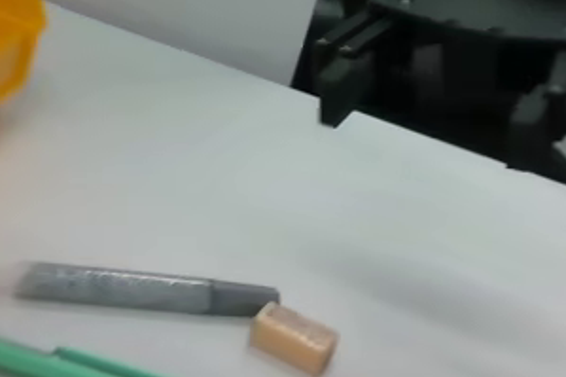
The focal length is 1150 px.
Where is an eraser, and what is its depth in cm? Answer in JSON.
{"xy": [296, 336], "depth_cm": 46.6}
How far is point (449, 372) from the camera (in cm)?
49.9
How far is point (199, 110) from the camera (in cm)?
73.6
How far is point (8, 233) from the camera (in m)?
0.510
